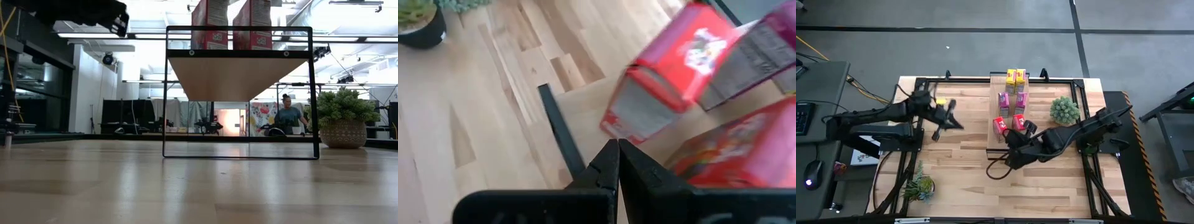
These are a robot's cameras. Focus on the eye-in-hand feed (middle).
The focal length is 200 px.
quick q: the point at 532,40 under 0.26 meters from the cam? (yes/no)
No
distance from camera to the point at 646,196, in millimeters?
60 millimeters
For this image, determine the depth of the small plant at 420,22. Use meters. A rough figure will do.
0.33 meters
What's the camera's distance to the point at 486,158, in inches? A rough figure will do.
13 inches
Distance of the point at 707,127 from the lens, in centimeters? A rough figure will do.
23 centimeters
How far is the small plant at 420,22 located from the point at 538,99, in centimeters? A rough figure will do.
23 centimeters
